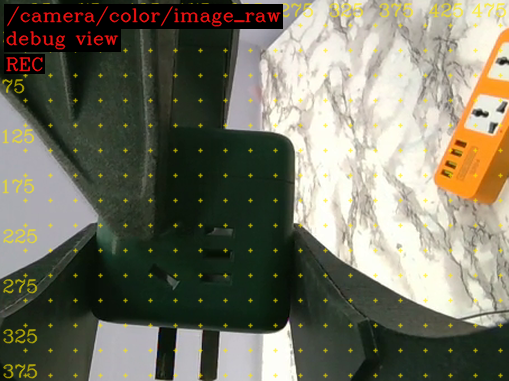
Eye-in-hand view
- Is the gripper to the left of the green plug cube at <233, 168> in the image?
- yes
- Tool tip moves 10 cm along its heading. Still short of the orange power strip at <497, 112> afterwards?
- yes
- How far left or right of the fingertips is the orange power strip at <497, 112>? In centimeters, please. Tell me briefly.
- I'd say 26.2 cm to the right.
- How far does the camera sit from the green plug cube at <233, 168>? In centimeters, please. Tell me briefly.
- It's roughly 12.3 cm from the lens.
